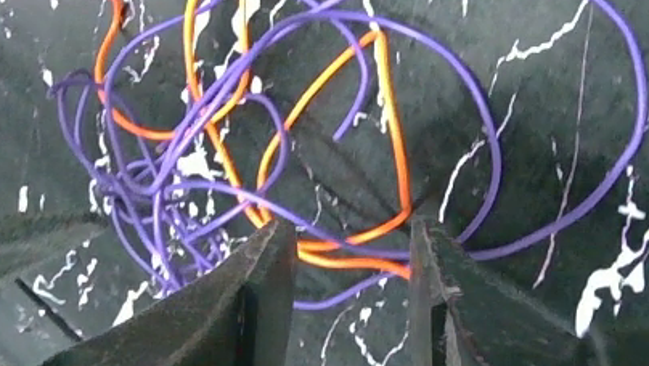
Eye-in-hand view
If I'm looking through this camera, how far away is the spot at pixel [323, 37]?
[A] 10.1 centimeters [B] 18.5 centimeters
[B]
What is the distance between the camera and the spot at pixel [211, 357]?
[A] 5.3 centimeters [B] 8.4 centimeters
[B]
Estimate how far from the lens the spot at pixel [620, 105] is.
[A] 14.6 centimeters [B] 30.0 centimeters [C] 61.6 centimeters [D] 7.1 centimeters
[A]
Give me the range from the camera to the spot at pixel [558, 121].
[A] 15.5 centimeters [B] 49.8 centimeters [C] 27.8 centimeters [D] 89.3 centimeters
[A]
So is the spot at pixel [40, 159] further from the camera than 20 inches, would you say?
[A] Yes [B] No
[B]
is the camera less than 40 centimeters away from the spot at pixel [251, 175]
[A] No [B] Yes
[B]
